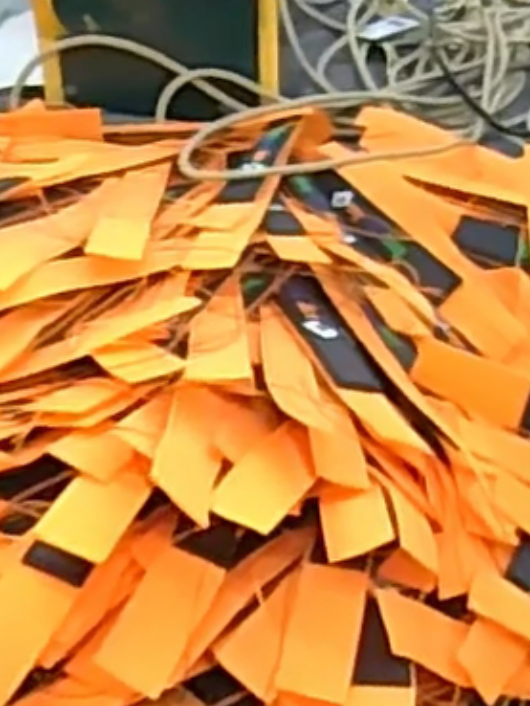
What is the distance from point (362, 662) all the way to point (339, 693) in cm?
1.1

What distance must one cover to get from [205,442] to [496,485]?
11.9 cm

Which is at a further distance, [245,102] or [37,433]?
[245,102]

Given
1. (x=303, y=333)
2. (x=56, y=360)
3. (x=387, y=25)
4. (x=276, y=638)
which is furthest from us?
(x=387, y=25)

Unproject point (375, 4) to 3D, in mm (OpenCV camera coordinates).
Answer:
(75, -236, 767)

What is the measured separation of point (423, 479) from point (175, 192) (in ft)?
0.667

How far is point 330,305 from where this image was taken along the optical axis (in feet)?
1.542

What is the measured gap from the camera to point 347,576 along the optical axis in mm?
359

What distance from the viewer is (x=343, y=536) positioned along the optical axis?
0.352m

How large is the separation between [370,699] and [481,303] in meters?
0.225

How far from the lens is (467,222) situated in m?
0.570

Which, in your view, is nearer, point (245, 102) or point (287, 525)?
point (287, 525)

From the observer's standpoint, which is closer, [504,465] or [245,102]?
[504,465]

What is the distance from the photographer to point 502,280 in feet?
1.745

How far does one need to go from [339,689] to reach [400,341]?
0.575 feet

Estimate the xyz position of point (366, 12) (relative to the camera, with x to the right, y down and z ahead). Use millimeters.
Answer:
(68, -229, 761)

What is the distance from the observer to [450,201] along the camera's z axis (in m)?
0.576

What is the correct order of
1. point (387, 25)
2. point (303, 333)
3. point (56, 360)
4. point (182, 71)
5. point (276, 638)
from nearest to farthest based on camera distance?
1. point (276, 638)
2. point (56, 360)
3. point (303, 333)
4. point (182, 71)
5. point (387, 25)

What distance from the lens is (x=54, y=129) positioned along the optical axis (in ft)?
1.948

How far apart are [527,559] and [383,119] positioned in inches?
12.31

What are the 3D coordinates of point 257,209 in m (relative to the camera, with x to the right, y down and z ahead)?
(-0.003, -0.063, 0.503)

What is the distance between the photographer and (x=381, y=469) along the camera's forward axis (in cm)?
38.4

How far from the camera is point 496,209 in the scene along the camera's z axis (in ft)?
1.866
